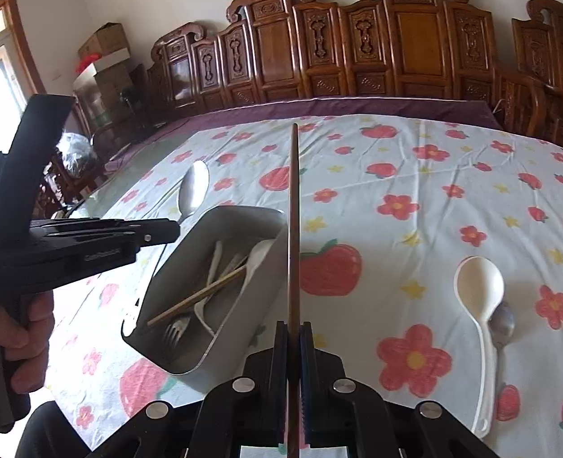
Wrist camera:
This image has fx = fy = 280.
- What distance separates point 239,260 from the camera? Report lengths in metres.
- It's 0.343 metres away.
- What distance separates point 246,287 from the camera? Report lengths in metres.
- It's 0.242 metres away.
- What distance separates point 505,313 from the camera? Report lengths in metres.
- It's 0.186 metres away.
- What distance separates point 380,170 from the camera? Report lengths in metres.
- It's 0.428 metres away.
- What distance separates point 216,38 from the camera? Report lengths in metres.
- It's 1.312 metres away.
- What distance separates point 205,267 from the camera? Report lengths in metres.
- It's 0.353 metres away.
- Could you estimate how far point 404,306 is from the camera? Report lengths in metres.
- It's about 0.243 metres away.
